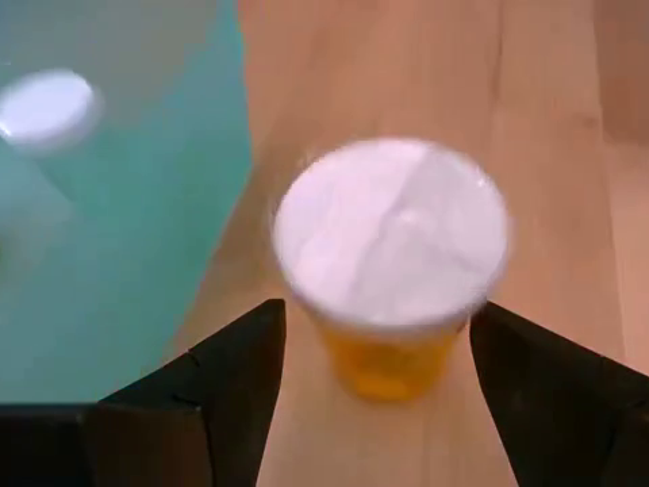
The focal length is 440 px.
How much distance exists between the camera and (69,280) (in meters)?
0.164

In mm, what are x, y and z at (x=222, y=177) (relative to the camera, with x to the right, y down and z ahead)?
(-39, -25, 169)

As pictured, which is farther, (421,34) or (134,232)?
(421,34)

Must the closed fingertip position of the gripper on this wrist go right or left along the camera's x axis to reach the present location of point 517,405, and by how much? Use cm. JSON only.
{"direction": "right", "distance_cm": 2.3}

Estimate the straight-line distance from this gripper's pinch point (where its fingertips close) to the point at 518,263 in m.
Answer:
0.072

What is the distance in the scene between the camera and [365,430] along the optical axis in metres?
0.129

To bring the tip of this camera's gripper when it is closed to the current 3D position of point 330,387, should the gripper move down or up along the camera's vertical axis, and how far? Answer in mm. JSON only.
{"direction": "down", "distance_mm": 25}

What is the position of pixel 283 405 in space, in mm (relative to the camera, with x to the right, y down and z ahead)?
(-13, 50, 136)

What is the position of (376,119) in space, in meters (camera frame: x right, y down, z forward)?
(0.024, -0.056, 0.199)

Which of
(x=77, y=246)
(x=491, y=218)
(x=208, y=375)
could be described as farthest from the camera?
(x=77, y=246)

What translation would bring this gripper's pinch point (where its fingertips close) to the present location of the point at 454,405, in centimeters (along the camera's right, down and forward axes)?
(2.6, 2.9, 2.2)

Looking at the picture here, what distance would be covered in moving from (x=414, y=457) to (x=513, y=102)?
0.520 ft

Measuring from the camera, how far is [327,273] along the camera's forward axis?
0.282 feet

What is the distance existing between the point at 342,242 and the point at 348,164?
0.068 ft

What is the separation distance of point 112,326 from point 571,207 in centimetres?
17.3

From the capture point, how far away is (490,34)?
227 mm

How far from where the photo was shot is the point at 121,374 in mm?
143

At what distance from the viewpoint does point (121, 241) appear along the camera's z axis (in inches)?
6.68

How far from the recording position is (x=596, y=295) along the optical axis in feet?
0.472

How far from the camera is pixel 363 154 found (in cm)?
10.1

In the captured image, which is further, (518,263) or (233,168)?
(233,168)

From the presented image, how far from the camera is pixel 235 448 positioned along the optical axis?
0.074 metres

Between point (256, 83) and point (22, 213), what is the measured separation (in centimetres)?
11.9

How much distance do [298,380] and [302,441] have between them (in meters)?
0.018

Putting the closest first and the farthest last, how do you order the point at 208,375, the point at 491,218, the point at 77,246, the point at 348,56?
1. the point at 208,375
2. the point at 491,218
3. the point at 77,246
4. the point at 348,56

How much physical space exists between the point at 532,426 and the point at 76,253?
0.165m
